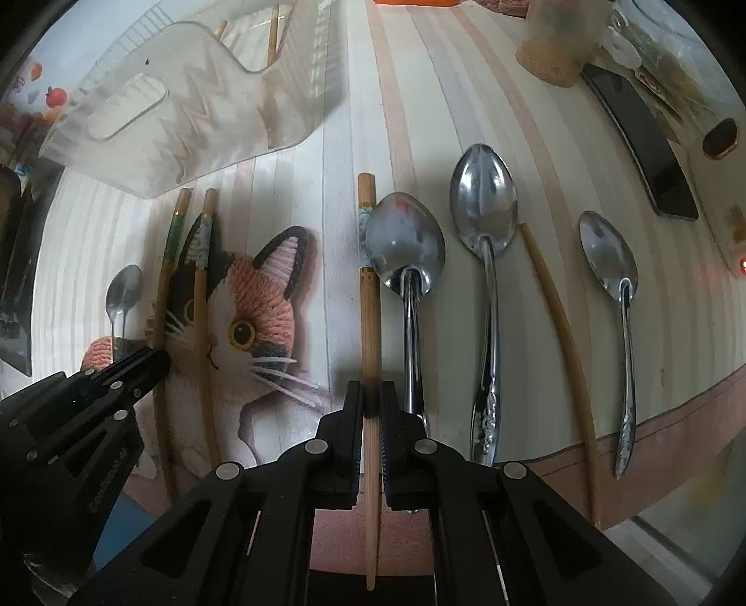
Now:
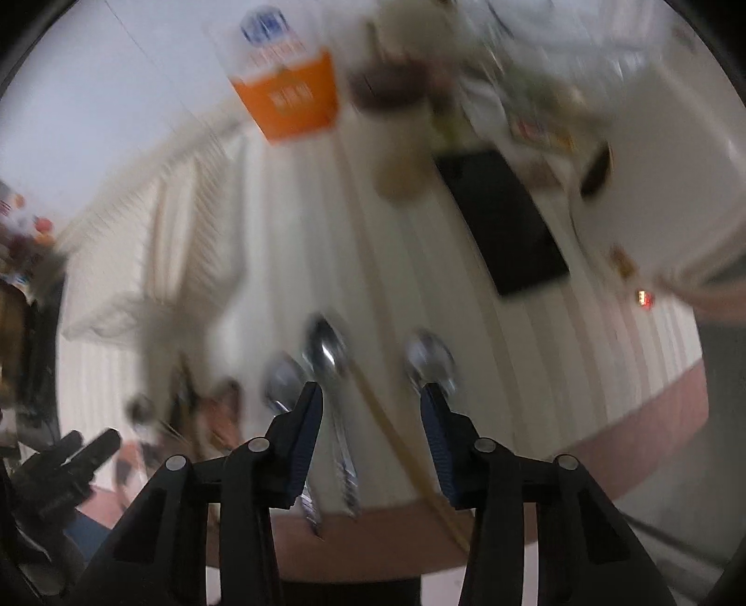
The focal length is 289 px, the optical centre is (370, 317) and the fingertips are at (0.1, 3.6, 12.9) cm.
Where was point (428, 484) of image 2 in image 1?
[590, 423]
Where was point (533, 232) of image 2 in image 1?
[654, 167]
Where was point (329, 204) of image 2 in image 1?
[465, 51]
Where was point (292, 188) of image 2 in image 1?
[410, 29]
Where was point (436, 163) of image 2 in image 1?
[582, 66]
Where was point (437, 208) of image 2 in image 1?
[588, 106]
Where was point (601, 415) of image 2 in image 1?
[711, 372]
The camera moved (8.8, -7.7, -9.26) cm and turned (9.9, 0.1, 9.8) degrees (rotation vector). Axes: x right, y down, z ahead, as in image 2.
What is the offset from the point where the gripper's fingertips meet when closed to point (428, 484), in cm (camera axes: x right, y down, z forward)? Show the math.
Match in image 1: (590, 423)
Lens distortion: too large to triangulate
Estimated depth ~ 20.5 cm
Right of the camera ~ 4.7 cm
Down from the camera ~ 13.8 cm
From the fingertips = (right, down, depth) - fingertips = (4.7, 13.8, 20.5) - (0.1, 3.6, 12.9) = (4.6, 10.2, 7.6) cm
Between the fingers? no
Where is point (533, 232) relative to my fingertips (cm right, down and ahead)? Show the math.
Match in image 1: (654, 167)
Lens distortion: too large to triangulate
Estimated depth ~ 23.1 cm
Right of the camera ~ 15.3 cm
Down from the camera ~ -8.0 cm
From the fingertips = (right, down, depth) - fingertips = (15.3, -8.0, 23.1) - (0.1, 3.6, 12.9) = (15.2, -11.6, 10.2) cm
Between the fingers? no
